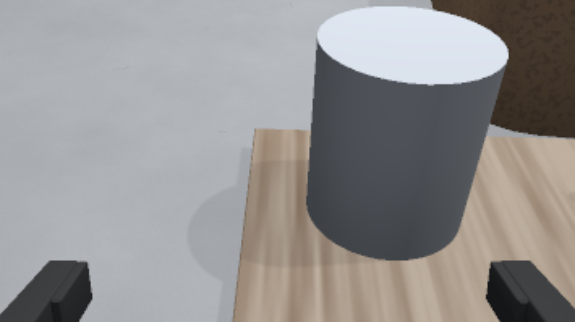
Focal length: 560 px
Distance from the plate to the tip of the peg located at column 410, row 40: 5.6 cm
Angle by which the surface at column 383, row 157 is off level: 90 degrees
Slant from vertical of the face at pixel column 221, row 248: 90 degrees
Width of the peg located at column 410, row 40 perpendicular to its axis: 4.8 cm
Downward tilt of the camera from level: 36 degrees
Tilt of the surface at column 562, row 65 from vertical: 0 degrees
